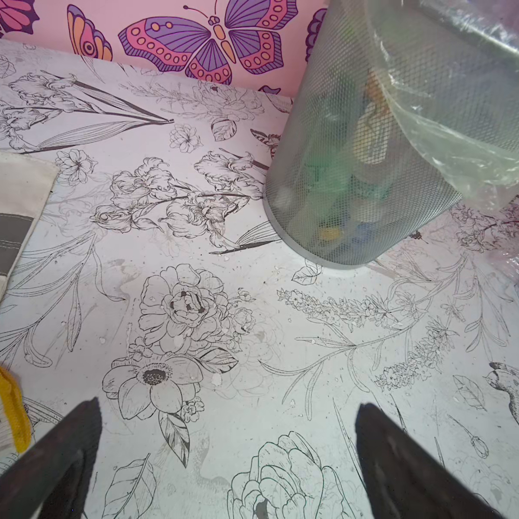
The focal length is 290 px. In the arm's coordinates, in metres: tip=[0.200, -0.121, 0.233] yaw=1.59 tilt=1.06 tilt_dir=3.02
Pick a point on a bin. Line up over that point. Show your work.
Bin: pixel (345, 180)
Spot straight below the gripper: (171, 442)
Offset right in the picture: about 0.146 m
Offset up in the picture: about 0.219 m
Picture right, in the arm's axes = (cos(yaw), sin(yaw)) = (cos(1.59), sin(1.59)) = (-0.019, 1.000)
Picture up, in the arm's axes = (-sin(yaw), cos(yaw)) = (-1.000, -0.019)
Move = offset right * picture right + offset up * picture up = 0.146 * (-0.019, 1.000) + 0.219 * (-1.000, -0.019) = (-0.222, 0.142) m
Target = tip + move = (0.200, -0.121) + (-0.222, 0.142) = (-0.022, 0.021) m
Distance to move = sqrt((-0.222)^2 + 0.142^2) = 0.264 m
Lined up already (within 0.02 m)? 0.264 >= 0.02, so no
